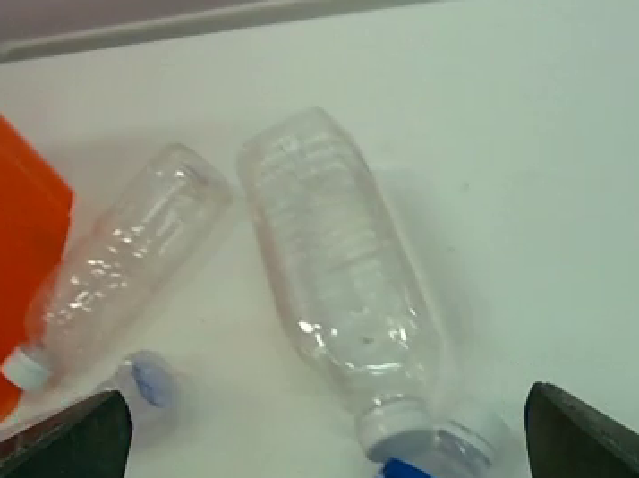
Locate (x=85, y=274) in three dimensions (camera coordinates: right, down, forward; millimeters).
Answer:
(-167, 26, 514)

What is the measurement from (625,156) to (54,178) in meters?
0.459

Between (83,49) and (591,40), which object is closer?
(591,40)

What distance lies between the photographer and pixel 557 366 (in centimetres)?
39.3

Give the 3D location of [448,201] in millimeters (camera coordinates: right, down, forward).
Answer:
(89, -25, 488)

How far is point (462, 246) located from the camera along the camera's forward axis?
0.464m

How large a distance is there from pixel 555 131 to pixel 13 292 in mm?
417

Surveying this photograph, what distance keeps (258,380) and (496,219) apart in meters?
0.189

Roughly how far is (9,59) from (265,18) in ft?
1.107

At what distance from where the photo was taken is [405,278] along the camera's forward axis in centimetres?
39.2

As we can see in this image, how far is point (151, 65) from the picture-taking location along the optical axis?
71.6 cm

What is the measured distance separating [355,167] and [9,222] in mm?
291

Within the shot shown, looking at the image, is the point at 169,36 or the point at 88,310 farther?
the point at 169,36

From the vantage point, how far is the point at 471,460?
0.346 metres

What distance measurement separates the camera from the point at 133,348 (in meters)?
0.521

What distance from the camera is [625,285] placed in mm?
405

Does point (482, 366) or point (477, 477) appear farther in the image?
point (482, 366)

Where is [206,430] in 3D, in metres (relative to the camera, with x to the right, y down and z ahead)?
(-0.074, 0.126, 0.457)

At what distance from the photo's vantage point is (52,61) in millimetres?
791

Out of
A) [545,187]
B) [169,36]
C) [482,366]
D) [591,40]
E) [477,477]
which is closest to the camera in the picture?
[477,477]

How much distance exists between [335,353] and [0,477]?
0.285 m

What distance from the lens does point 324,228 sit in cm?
41.7

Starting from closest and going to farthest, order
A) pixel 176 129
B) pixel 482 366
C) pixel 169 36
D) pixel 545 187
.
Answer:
pixel 482 366, pixel 545 187, pixel 176 129, pixel 169 36
